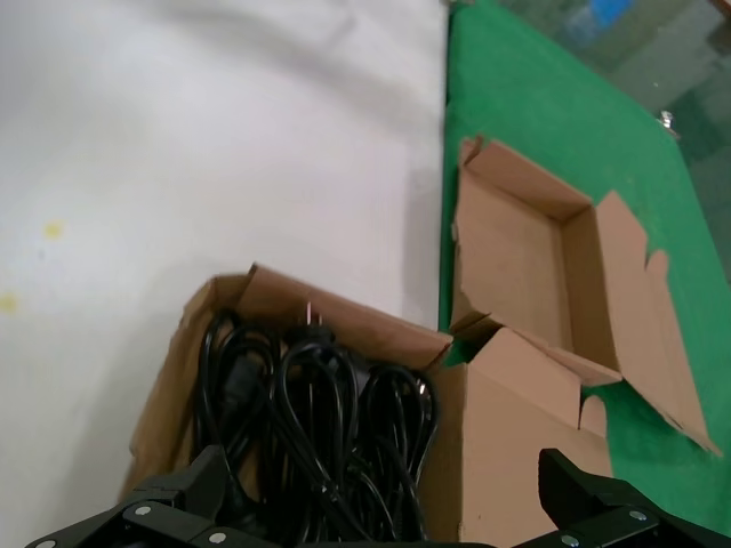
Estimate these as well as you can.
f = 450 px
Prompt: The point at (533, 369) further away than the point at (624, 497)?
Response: Yes.

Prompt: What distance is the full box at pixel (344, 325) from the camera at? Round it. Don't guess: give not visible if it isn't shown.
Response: 35 centimeters.

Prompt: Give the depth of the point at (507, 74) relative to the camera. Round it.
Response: 75 centimeters.

